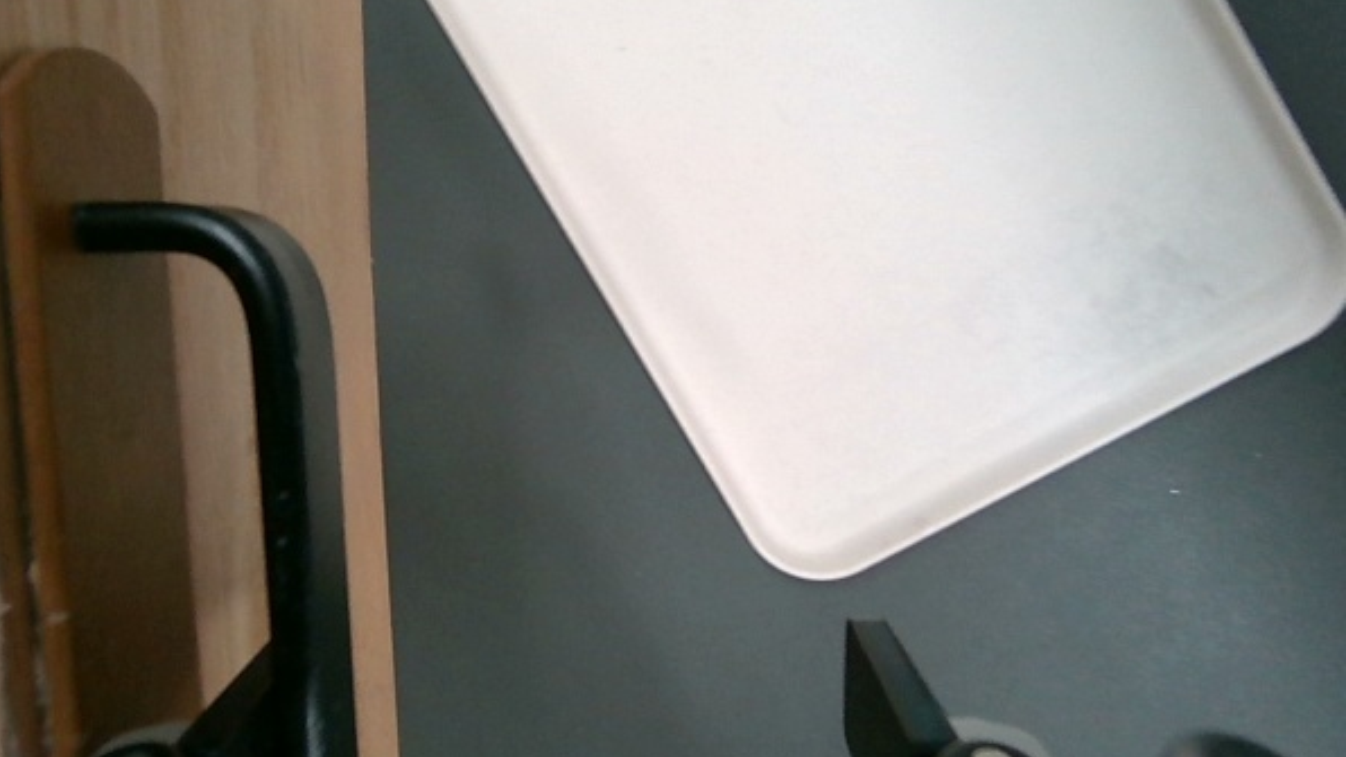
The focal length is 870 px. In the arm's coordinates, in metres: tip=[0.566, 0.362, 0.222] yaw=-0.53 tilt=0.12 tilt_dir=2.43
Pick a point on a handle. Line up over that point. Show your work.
Handle: pixel (292, 473)
Where the gripper would land: (675, 398)
Gap right in the image ≈ -0.033 m
Gap up in the image ≈ 0.039 m, ignoring height (the point only appears below the landing spot because of the viewpoint)
Image right, in the arm's axes = (cos(yaw), sin(yaw)) = (cos(-0.53), sin(-0.53)) = (0.863, -0.506)
Image up, in the arm's axes = (-sin(yaw), cos(yaw)) = (0.506, 0.863)
Move = gap right · image right + gap up · image up = -0.033 · (0.863, -0.506) + 0.039 · (0.506, 0.863) = (-0.009, 0.050) m
New position = tip + move = (0.566, 0.362) + (-0.009, 0.050) = (0.557, 0.412) m
Distance to move = √((-0.009)² + 0.050²) = 0.051 m
Lined up before the move (within 0.02 m)? 0.051 ≥ 0.02, so no
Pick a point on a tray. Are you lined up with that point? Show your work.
Tray: pixel (848, 157)
Where the gripper would land: (675, 398)
Gap right in the image ≈ 0.075 m
Gap up in the image ≈ 0.104 m
Image right, in the arm's axes = (cos(yaw), sin(yaw)) = (cos(-0.53), sin(-0.53)) = (0.863, -0.506)
Image up, in the arm's axes = (-sin(yaw), cos(yaw)) = (0.506, 0.863)
Move = gap right · image right + gap up · image up = 0.075 · (0.863, -0.506) + 0.104 · (0.506, 0.863) = (0.117, 0.052) m
New position = tip + move = (0.566, 0.362) + (0.117, 0.052) = (0.683, 0.414) m
Distance to move = √(0.117² + 0.052²) = 0.128 m
Lined up (within 0.02 m)? 0.128 ≥ 0.02, so no
